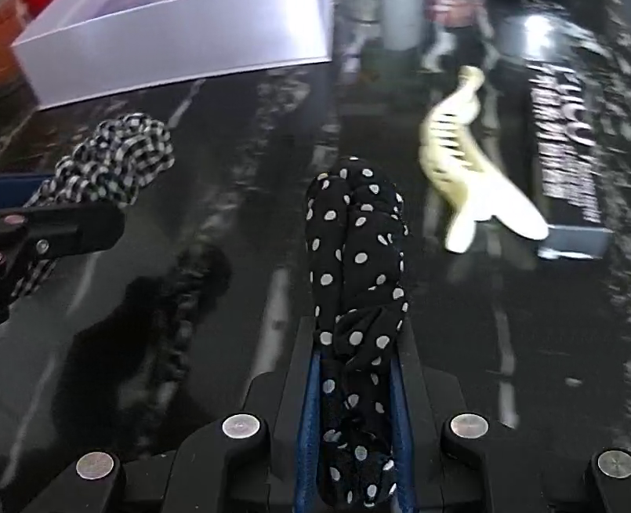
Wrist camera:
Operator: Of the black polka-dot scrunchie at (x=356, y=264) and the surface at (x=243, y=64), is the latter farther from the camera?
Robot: yes
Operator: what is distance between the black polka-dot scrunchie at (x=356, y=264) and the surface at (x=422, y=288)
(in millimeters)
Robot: 70 millimeters
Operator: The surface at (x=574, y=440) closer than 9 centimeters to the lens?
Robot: no
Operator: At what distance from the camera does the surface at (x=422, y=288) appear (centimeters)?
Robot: 18 centimeters
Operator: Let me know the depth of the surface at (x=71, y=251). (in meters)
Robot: 0.15 meters
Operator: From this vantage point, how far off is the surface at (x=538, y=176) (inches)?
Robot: 7 inches
